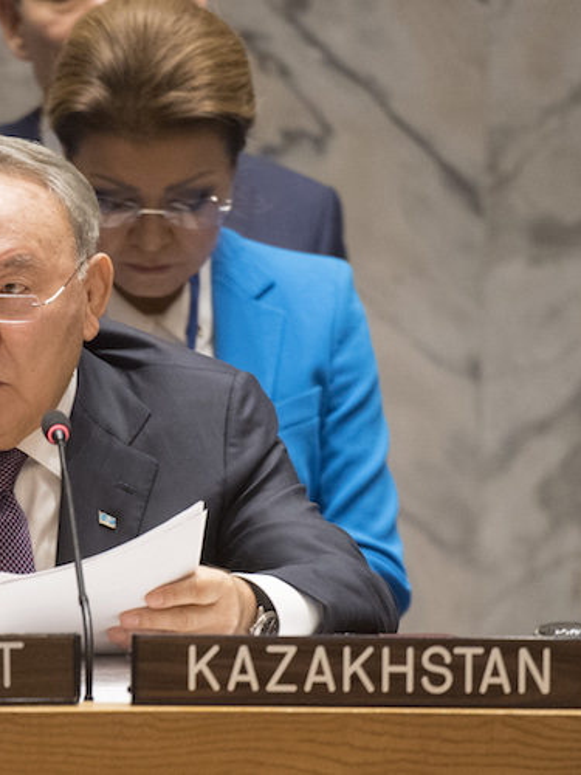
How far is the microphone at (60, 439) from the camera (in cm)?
790.8
